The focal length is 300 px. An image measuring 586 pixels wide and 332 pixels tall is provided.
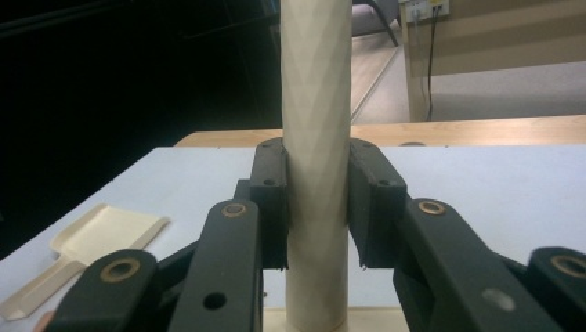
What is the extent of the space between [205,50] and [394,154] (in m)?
1.091

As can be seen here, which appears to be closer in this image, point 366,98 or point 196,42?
point 196,42

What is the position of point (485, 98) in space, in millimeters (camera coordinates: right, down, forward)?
(1091, -377, 1686)

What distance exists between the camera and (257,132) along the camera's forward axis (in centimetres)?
63.0

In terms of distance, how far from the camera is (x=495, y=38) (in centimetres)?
119.7

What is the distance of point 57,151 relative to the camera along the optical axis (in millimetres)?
822

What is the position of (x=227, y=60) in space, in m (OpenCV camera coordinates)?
(-0.291, -0.472, 1.341)

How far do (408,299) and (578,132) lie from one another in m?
0.434

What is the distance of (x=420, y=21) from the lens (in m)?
1.304

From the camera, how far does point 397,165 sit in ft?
1.257

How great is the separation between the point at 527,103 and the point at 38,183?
207.5 cm

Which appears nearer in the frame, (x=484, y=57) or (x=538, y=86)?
(x=484, y=57)

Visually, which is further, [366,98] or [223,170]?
[366,98]

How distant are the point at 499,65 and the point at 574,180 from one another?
47.34 inches

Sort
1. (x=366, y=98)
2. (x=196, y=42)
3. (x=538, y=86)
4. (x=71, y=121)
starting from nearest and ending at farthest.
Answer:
(x=71, y=121) → (x=196, y=42) → (x=538, y=86) → (x=366, y=98)

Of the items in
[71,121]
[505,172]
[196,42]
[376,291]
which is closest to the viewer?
[376,291]

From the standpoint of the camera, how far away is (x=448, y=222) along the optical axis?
0.068 m

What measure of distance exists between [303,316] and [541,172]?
33.4cm

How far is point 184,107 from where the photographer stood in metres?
1.183

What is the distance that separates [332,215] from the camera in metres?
0.090

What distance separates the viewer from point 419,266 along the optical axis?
6.9cm

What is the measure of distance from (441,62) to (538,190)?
1.242 m

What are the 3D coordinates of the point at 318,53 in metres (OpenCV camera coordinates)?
(0.007, -0.031, 0.082)
